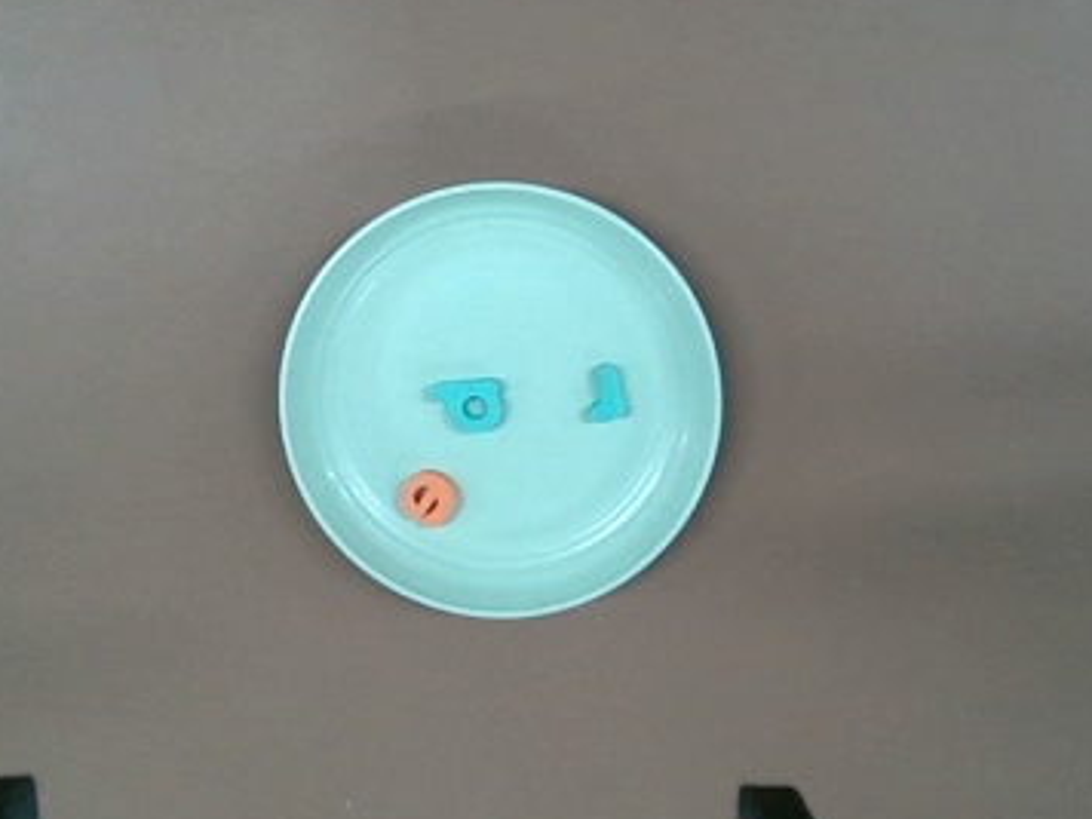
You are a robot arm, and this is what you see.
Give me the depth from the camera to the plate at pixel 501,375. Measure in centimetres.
The plate at pixel 501,375 appears at a camera distance of 55.1 centimetres.
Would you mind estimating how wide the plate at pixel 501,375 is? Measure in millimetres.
Width-wise, the plate at pixel 501,375 comes in at 198 millimetres.
